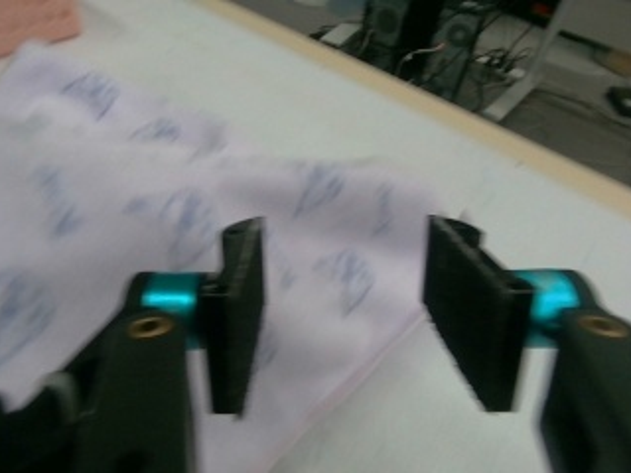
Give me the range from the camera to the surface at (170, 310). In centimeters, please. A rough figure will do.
Approximately 8 cm.
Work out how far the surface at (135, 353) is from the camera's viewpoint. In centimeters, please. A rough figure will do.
Approximately 6 cm.
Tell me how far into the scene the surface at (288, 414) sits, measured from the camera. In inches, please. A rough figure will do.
It's about 7 in away.
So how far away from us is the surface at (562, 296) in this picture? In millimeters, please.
It's roughly 78 mm from the lens.
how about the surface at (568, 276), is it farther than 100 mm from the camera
Nope
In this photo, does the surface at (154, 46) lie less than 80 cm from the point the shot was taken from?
Yep
